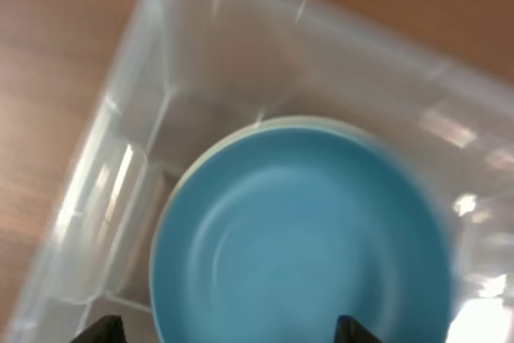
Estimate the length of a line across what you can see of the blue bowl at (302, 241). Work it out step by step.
Real span ≈ 20.3 cm
Edge pixels: (151, 268), (449, 268)
Span in the image = 449 - 151 = 298 px
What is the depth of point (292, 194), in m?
0.32
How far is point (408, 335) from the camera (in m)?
0.30
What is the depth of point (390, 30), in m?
0.39
